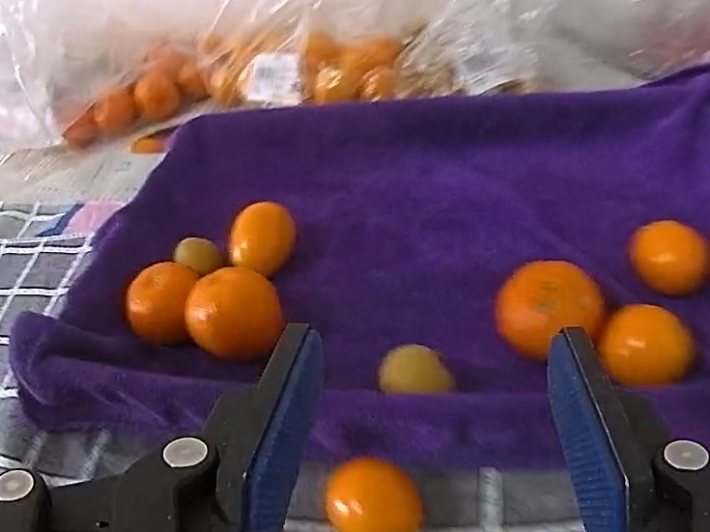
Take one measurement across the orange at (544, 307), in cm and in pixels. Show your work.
True size ≈ 4.3 cm
Edges: (498, 328), (597, 285)
Size in pixels = √((597 - 498)² + (328 - 285)²) = 108 px
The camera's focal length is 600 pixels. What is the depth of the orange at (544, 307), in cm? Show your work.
Depth = focal length · true size / size in pixels = 600 · 4.3 / 108 = 23.9 cm
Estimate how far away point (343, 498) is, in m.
0.18
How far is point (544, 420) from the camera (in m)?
0.19
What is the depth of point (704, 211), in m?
0.28
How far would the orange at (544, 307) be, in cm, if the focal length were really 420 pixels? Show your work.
Depth = focal length · true size / size in pixels = 420 · 4.3 / 108 = 16.7 cm
